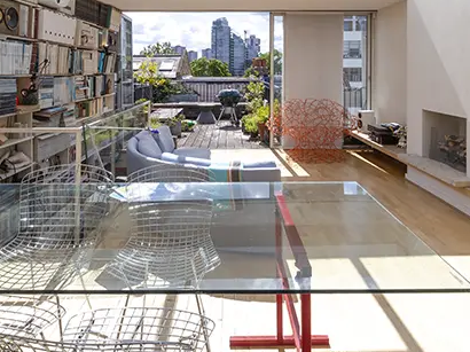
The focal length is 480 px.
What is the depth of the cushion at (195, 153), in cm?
524.2
